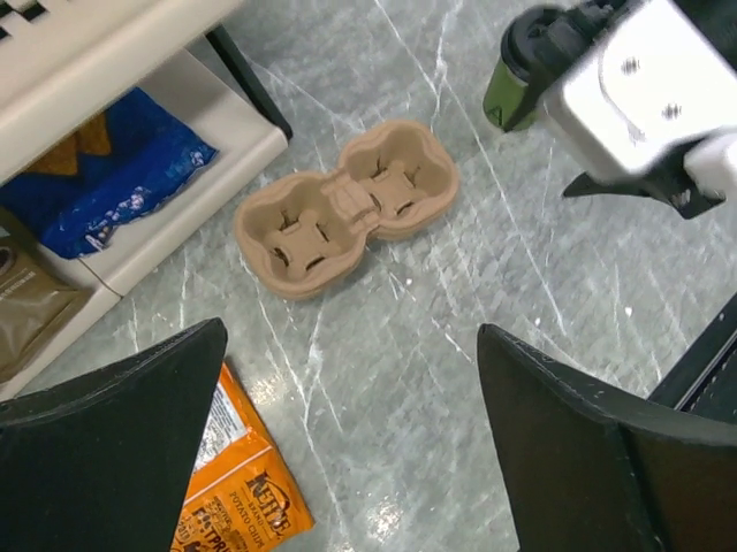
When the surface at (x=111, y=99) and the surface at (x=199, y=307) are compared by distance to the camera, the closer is the surface at (x=111, y=99).
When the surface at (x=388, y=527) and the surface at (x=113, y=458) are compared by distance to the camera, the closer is the surface at (x=113, y=458).
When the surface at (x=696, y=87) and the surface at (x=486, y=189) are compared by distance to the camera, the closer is the surface at (x=696, y=87).
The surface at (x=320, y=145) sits 50.4cm from the camera.
